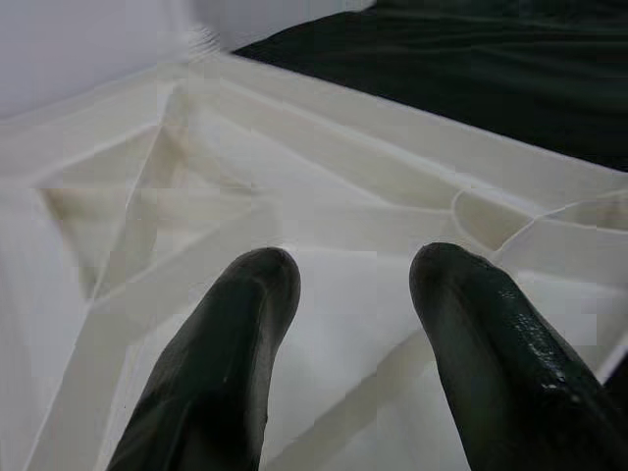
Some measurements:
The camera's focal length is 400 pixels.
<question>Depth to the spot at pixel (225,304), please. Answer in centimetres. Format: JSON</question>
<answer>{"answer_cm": 6.9}</answer>
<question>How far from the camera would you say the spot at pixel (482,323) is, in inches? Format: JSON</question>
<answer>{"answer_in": 2.6}</answer>
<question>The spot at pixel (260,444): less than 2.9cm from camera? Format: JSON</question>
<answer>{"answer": false}</answer>
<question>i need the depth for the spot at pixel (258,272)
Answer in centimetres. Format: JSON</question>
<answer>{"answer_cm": 8.1}</answer>
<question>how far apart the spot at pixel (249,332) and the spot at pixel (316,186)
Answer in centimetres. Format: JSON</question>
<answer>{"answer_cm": 18.5}</answer>
